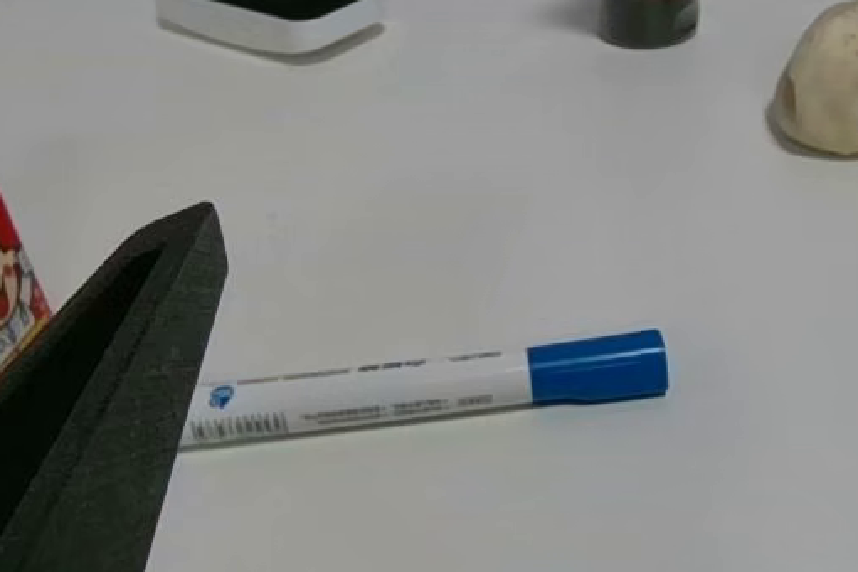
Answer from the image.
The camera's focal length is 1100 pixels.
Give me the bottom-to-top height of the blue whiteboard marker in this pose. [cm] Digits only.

1.8

